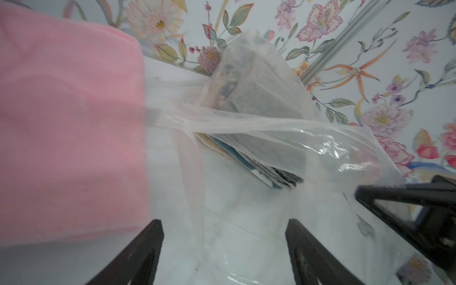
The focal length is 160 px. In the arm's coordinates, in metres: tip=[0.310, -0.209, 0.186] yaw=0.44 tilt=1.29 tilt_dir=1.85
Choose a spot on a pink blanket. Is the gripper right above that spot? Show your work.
Pink blanket: at (73, 183)
Where the gripper would land: (158, 270)
Gap right in the image ~ -0.114 m
Gap up in the image ~ 0.056 m
Image right, in the arm's axes = (cos(yaw), sin(yaw)) = (cos(0.44), sin(0.44)) = (0.905, 0.426)
Image up, in the arm's axes = (-sin(yaw), cos(yaw)) = (-0.426, 0.905)
Move = gap right * image right + gap up * image up = -0.114 * (0.905, 0.426) + 0.056 * (-0.426, 0.905) = (-0.127, 0.002) m
Target = tip + move = (0.310, -0.209) + (-0.127, 0.002) = (0.183, -0.207) m
Length of the move = sqrt((-0.127)**2 + 0.002**2) = 0.127 m
Lined up (within 0.02 m)? 0.127 >= 0.02, so no
